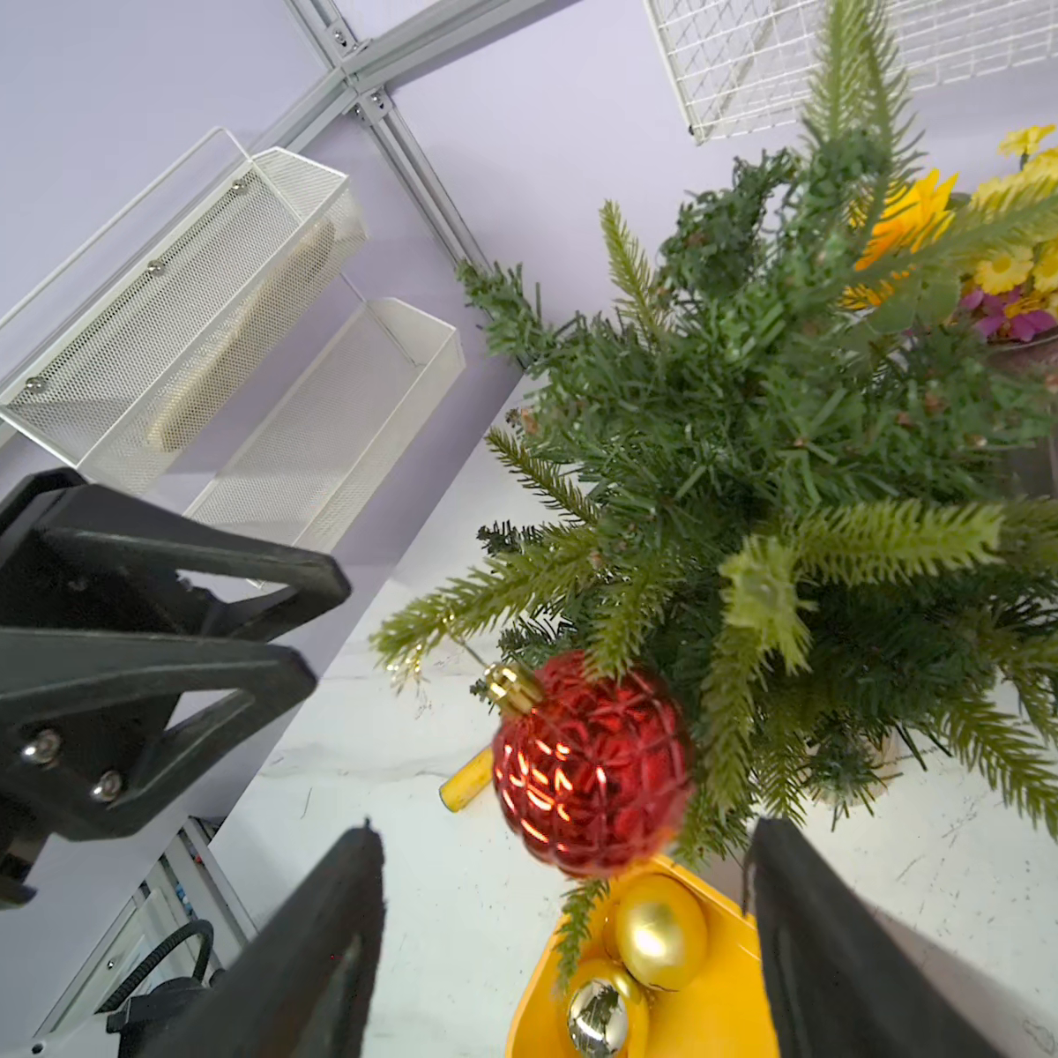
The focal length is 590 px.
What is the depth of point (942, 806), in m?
0.374
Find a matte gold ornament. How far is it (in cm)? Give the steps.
Pixel: (655, 920)
Endpoints: (613, 932), (706, 932)
Apparent size = 706 - 613 = 93 px
True size: about 5.9 cm
Distance from the camera = focal length * true size / apparent size = 590 * 5.9 / 93 = 37.4 cm
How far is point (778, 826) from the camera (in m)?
0.088
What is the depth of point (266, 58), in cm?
61.4
